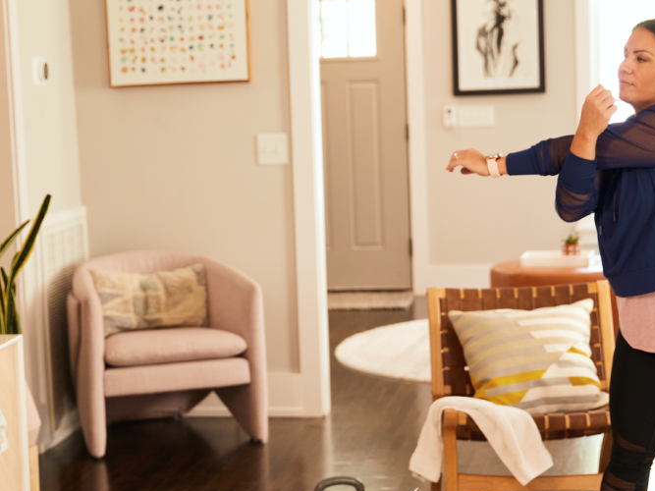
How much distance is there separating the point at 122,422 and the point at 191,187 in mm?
1063

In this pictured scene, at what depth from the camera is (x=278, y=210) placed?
498 centimetres

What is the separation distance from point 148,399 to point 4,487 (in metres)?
1.52

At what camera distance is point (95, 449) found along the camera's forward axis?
4.45 m

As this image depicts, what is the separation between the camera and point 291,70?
488 centimetres

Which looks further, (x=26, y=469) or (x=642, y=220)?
(x=26, y=469)

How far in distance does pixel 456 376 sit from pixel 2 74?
211cm

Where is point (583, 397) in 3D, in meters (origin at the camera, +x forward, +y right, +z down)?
(3.52, 0.78, 0.46)

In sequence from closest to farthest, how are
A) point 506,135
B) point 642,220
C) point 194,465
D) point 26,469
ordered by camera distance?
point 642,220 < point 26,469 < point 194,465 < point 506,135

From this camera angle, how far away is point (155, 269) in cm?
493

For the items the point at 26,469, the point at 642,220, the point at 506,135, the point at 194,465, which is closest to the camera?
the point at 642,220

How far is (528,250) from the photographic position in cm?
772

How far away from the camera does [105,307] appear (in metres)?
4.67

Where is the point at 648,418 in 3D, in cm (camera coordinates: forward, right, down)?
(271, 75, 41)

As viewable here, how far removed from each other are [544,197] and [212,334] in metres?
3.74

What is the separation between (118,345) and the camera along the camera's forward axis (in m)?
4.54

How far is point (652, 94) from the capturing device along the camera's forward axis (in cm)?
263

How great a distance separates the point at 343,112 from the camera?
7.92 m

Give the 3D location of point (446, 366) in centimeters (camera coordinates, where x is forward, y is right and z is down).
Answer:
(370, 38, 39)

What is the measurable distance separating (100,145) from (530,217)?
3.61m

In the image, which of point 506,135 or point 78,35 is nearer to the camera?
point 78,35

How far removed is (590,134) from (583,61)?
5.22 meters

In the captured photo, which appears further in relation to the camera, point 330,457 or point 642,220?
point 330,457
